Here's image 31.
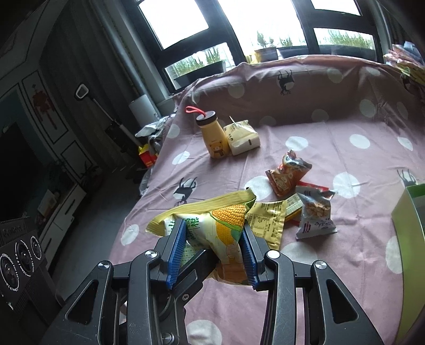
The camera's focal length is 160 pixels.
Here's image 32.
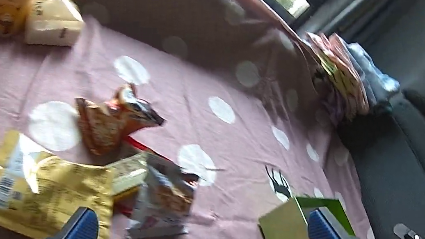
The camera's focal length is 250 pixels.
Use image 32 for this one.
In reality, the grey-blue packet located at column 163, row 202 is 55 mm wide.
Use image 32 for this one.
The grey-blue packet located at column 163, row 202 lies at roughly 233 mm from the camera.
